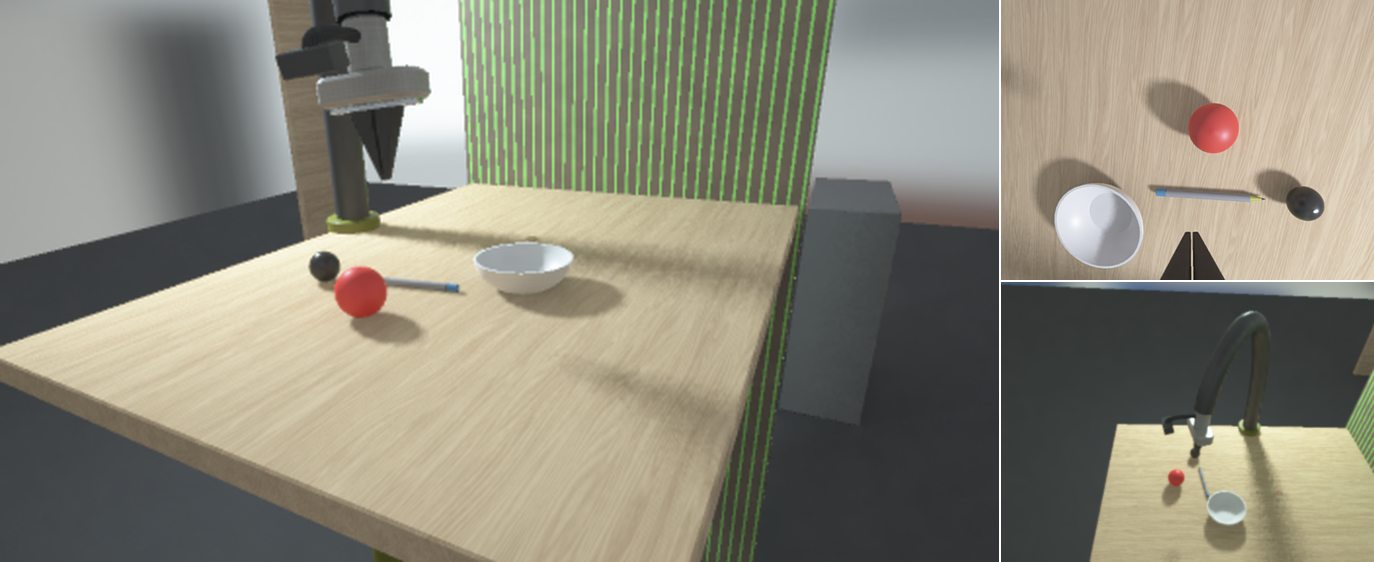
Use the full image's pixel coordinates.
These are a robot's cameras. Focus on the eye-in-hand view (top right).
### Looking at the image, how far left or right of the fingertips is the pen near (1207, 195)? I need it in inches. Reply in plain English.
The TCP must translate sideways to align with the pen near (1207, 195), by 0.9 in right.

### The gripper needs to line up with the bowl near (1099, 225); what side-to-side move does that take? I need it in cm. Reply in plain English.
Measured sideways from the fingers, the position of the bowl near (1099, 225) is 13.6 cm left.

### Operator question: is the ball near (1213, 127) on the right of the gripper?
yes

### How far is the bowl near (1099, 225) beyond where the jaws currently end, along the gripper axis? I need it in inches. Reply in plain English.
Counting only the direction the gripper points, the bowl near (1099, 225) is ahead of the jaw tips by 5.6 in.

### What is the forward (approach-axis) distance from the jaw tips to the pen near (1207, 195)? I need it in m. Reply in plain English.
Projected onto the approach axis, the distance from the fingertips to the pen near (1207, 195) comes to 0.125 m.

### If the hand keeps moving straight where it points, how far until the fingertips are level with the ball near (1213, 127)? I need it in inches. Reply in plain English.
The forward offset of the ball near (1213, 127) from the gripper's fingertips along the approach axis is 3.5 in.

